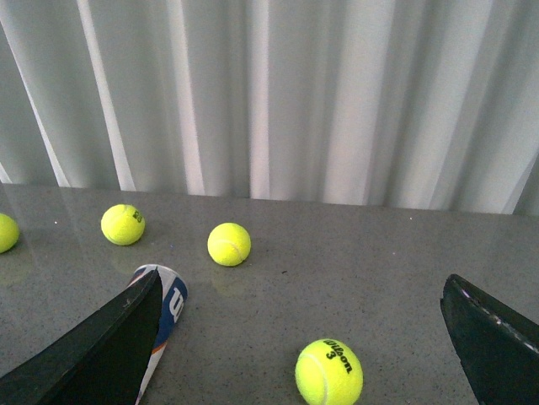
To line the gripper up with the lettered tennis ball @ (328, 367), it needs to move 0.047 m right.
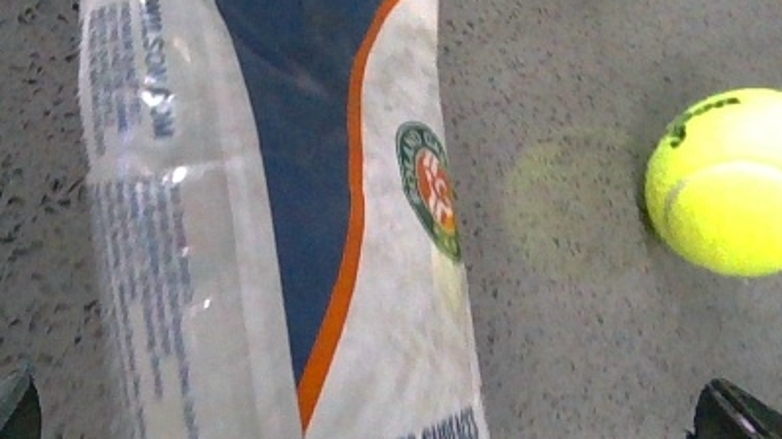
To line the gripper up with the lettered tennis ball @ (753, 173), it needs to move 0.145 m right.
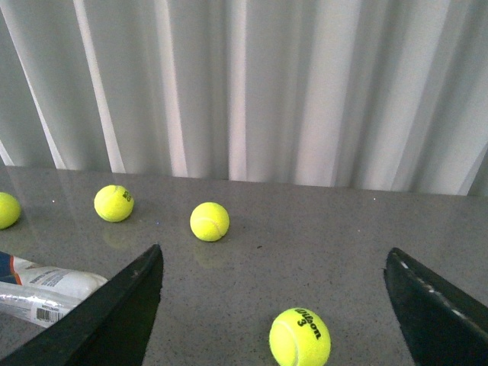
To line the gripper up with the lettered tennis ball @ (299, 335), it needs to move 0.048 m right.
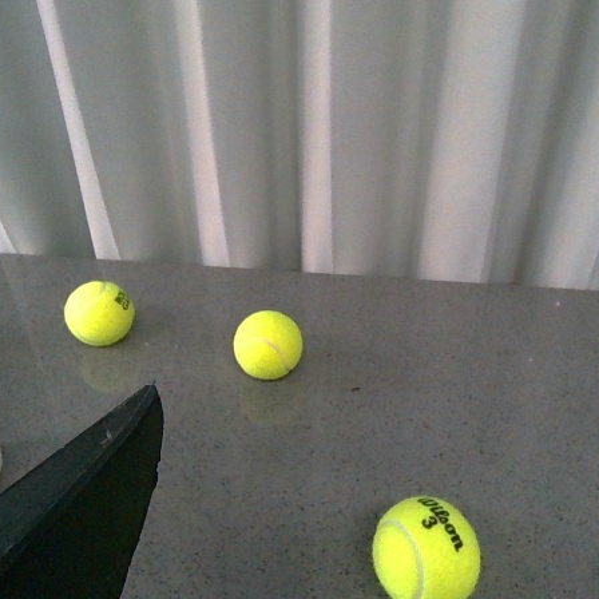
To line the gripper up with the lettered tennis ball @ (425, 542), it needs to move 0.046 m right.
